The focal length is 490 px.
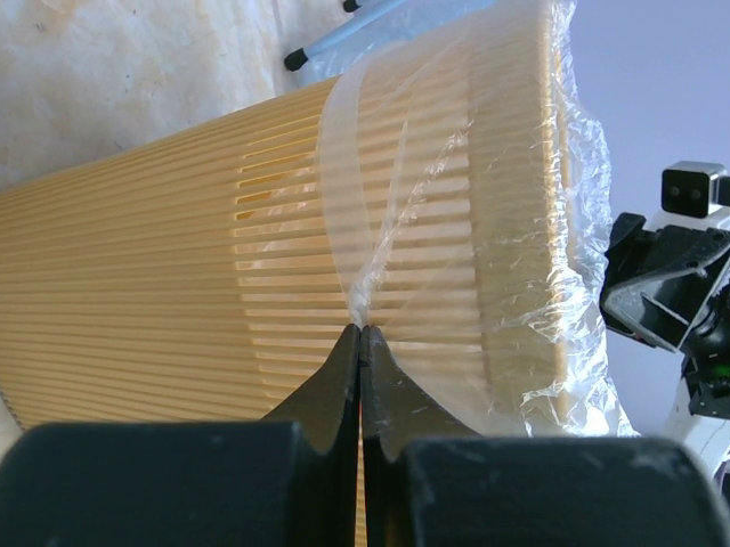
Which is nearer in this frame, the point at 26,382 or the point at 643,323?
the point at 26,382

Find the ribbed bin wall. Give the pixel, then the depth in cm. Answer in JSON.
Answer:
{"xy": [132, 296], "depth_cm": 19.8}

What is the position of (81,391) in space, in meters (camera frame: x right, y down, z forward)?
(-0.133, 0.055, 0.228)

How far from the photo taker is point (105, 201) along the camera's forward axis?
20.7cm

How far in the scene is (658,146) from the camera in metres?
0.736

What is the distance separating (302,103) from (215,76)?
340mm

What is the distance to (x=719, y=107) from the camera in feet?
2.273

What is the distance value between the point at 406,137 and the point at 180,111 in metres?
0.340

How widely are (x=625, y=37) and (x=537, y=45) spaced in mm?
721

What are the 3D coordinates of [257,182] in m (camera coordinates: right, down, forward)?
(-0.037, -0.031, 0.167)

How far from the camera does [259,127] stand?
17.6 centimetres

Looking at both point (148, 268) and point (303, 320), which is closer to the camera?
point (303, 320)

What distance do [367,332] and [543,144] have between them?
0.070 metres

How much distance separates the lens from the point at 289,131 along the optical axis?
6.63 inches

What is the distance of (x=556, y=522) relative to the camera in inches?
1.17

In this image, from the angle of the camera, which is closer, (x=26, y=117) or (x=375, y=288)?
(x=375, y=288)

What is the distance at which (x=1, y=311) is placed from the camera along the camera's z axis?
24.2 centimetres

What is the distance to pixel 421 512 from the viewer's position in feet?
0.100
